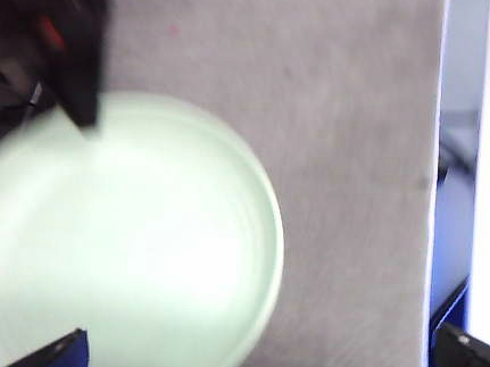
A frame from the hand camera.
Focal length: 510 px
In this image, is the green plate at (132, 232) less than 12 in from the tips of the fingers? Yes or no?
Yes
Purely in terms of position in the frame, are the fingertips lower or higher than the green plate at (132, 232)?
Lower
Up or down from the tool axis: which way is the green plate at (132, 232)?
Down
